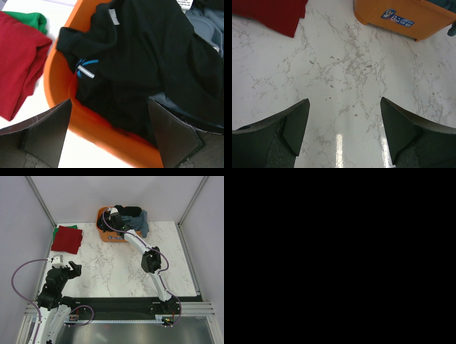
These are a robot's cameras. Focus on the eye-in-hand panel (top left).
- depth to the orange basket at <58, 82>: 7 in
- fingertips to the green t-shirt at <29, 18> along approach axis: 11 in
- the green t-shirt at <29, 18> sideways distance from gripper: 8 in left
- end effector tip to the dark red t-shirt at <18, 59> distance: 12 in
- the orange basket at <58, 82> sideways distance from gripper: 3 in left
